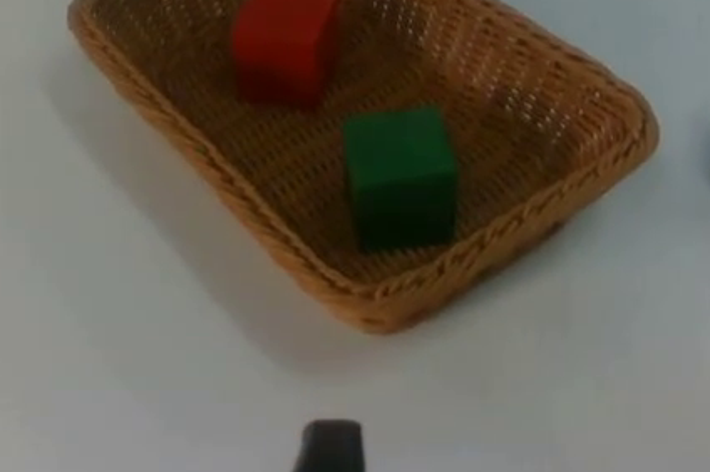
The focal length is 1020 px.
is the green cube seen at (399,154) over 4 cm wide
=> yep
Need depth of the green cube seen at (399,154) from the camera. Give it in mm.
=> 486 mm
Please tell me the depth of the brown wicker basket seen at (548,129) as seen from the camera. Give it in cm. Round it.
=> 54 cm
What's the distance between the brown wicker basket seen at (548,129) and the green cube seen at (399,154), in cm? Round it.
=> 10 cm
